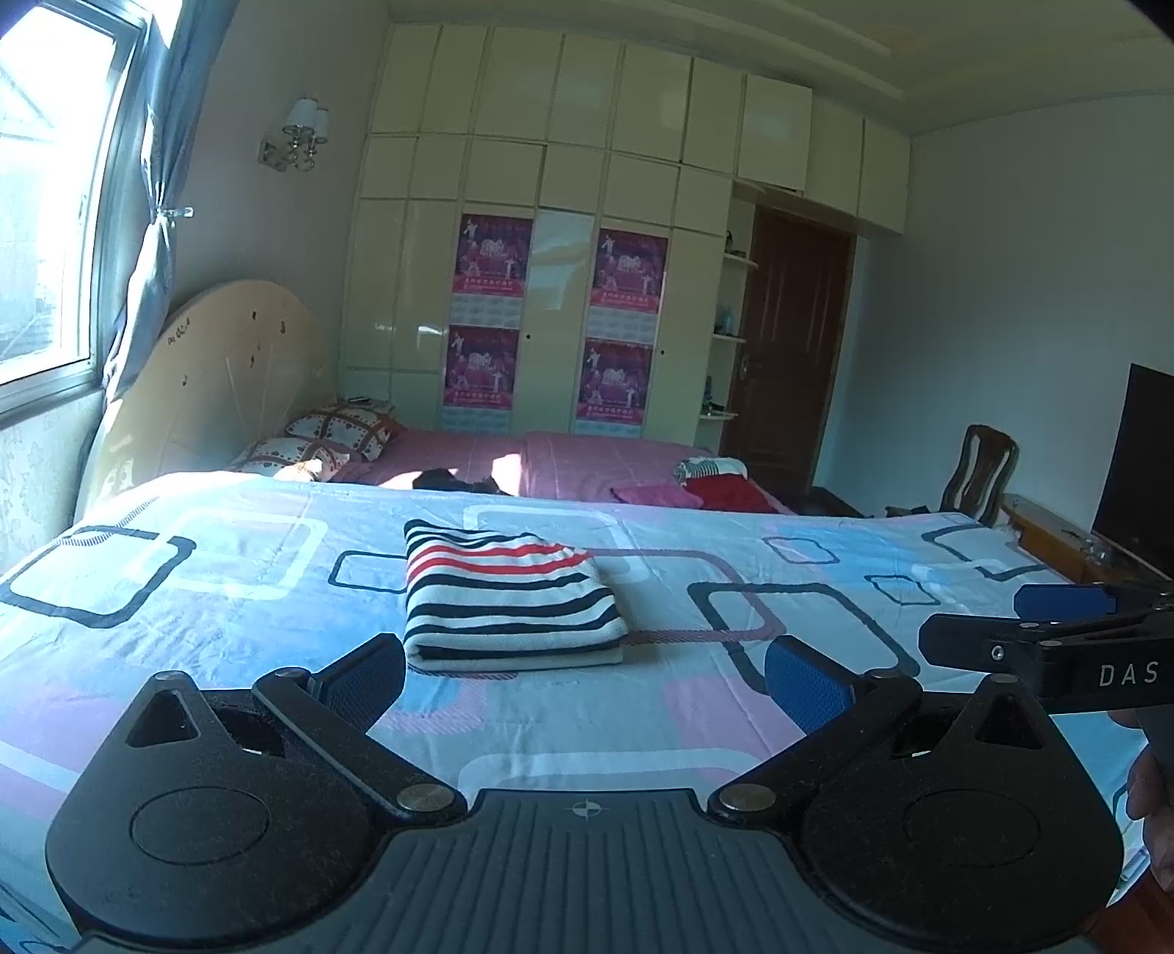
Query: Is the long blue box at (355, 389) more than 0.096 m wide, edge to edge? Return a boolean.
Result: I can't tell, because I don't see any long blue box.
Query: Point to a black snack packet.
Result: I'd need a view that shows the black snack packet, and this one doesn't.
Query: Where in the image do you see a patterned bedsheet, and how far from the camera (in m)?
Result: (220, 588), 0.533 m
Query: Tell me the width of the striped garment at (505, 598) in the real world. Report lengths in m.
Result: 0.217 m.
